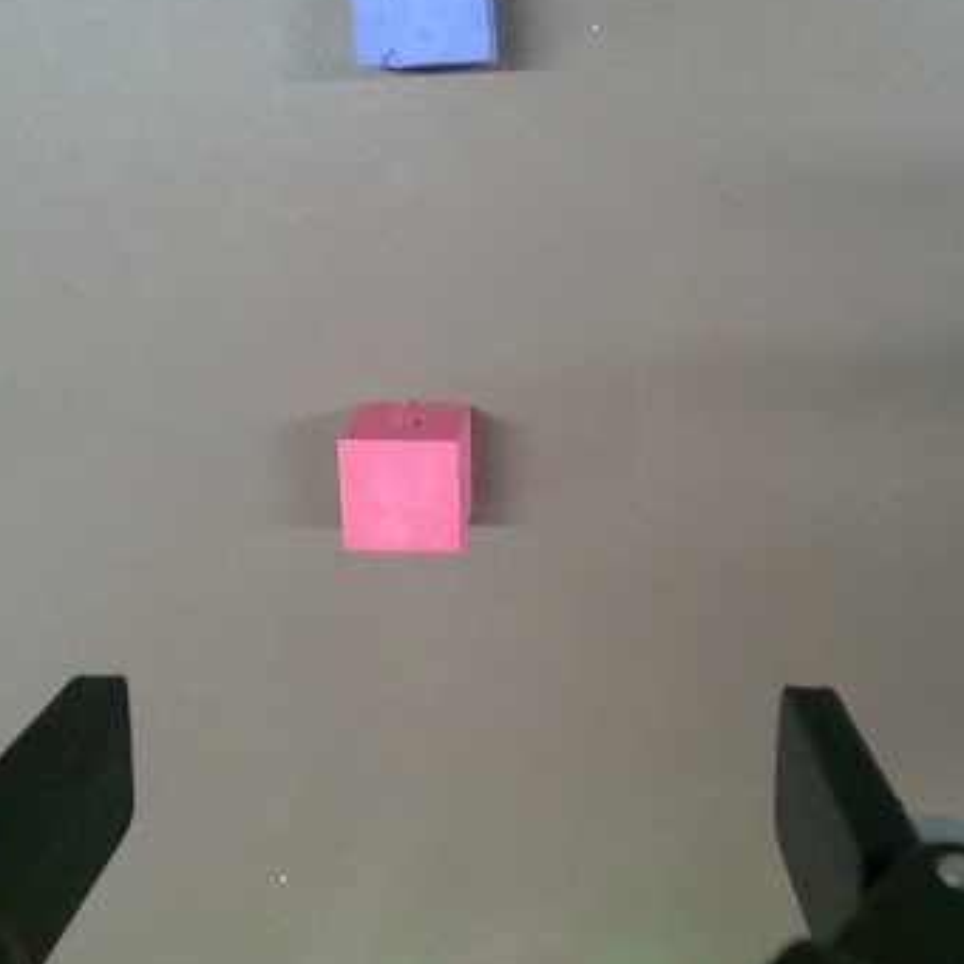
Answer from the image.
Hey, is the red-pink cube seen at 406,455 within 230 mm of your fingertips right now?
No.
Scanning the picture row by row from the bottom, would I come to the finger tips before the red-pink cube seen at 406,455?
Yes.
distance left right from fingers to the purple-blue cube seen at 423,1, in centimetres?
Left by 3.5 cm.
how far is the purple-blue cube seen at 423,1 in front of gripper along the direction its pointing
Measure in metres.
0.341 m.
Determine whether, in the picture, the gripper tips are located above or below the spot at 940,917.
Above.
